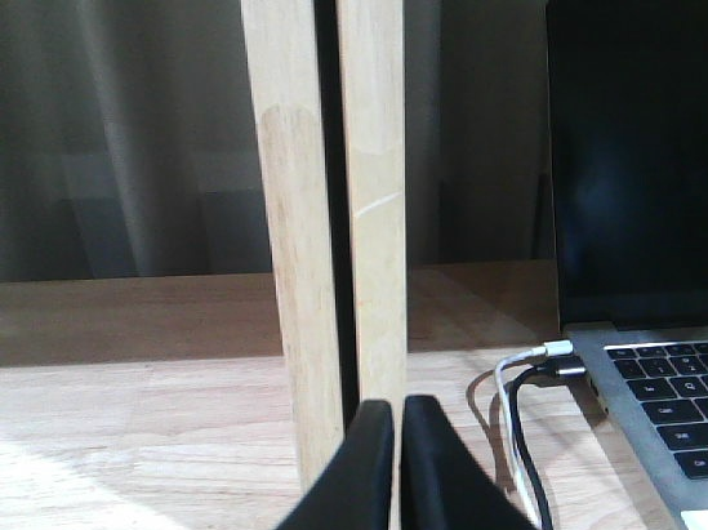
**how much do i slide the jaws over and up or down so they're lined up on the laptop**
right: 19.3 cm and up: 2.8 cm

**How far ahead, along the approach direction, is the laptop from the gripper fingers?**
~32.4 cm

